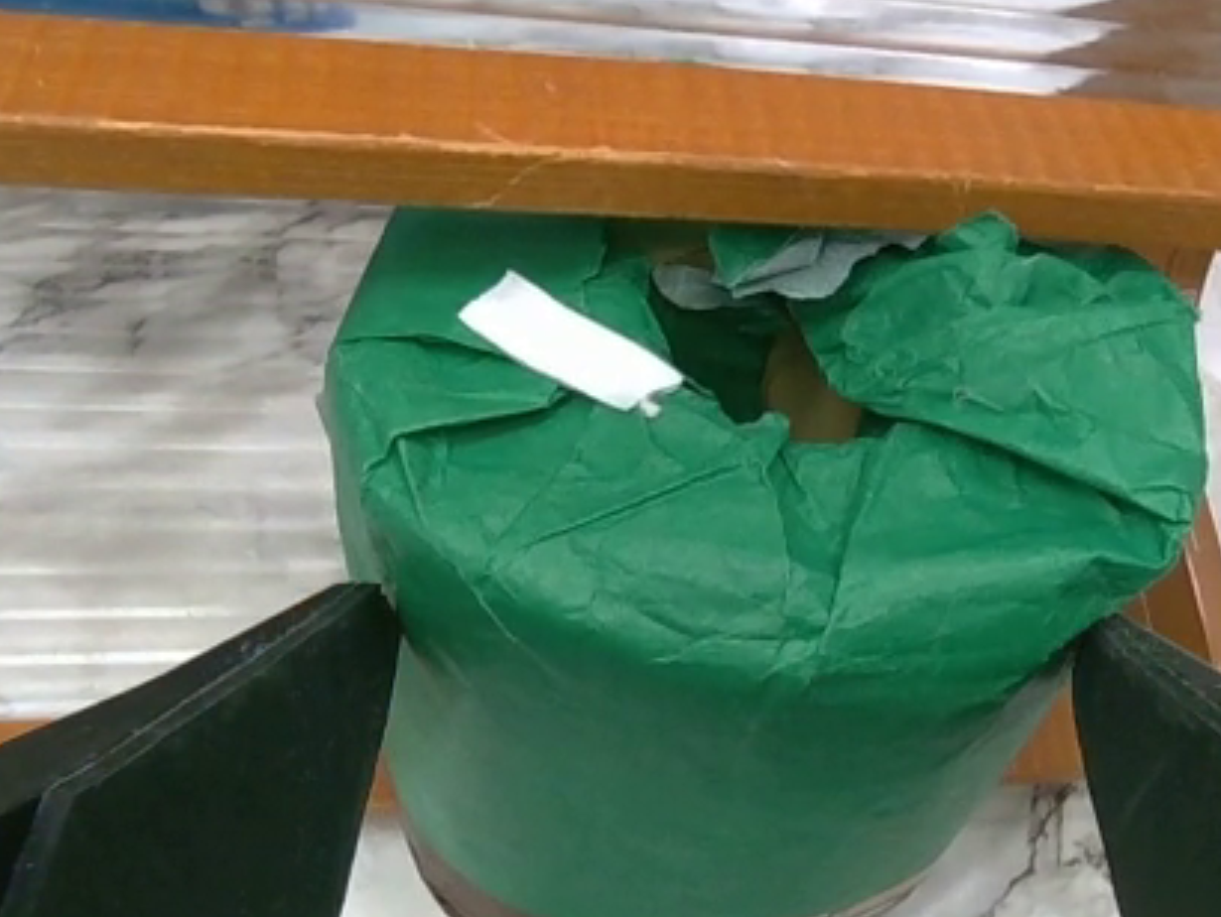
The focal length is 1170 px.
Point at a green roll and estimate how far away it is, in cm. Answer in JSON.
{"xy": [728, 665], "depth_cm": 12.1}
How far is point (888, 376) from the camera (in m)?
0.143
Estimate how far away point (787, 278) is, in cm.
15.0
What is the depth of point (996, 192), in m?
0.142
